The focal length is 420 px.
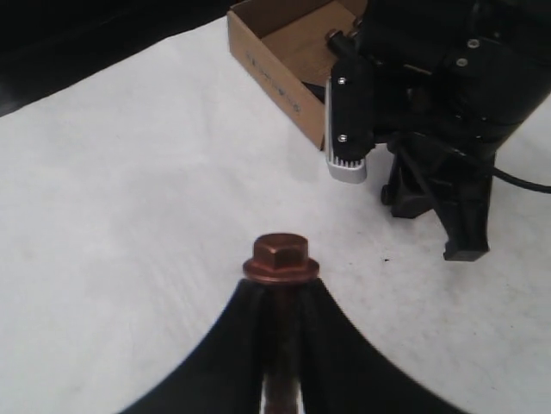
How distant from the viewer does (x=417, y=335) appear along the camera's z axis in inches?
12.47

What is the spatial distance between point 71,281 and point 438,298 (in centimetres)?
28.3

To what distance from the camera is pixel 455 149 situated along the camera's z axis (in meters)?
0.24

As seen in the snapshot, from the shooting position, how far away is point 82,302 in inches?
12.70

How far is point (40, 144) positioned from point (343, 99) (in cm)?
29.8

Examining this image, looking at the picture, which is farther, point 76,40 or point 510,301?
point 76,40

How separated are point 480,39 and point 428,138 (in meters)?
0.06

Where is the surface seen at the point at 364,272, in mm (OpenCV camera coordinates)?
(70, 66, 336)

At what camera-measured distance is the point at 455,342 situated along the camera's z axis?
12.42 inches

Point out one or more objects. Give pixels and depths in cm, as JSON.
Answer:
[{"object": "cardboard box", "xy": [284, 52], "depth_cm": 43.8}, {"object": "copper bolt", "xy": [281, 258], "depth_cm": 10.6}]

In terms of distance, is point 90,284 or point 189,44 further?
point 189,44

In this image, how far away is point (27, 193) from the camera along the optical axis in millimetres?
368

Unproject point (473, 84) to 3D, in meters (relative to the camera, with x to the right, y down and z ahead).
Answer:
(0.096, -0.051, 0.209)

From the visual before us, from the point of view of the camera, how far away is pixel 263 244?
0.11 meters

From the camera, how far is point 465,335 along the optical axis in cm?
31.8

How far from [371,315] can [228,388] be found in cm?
27.4

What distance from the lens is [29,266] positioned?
1.109 ft

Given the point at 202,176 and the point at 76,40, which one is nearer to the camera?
the point at 202,176
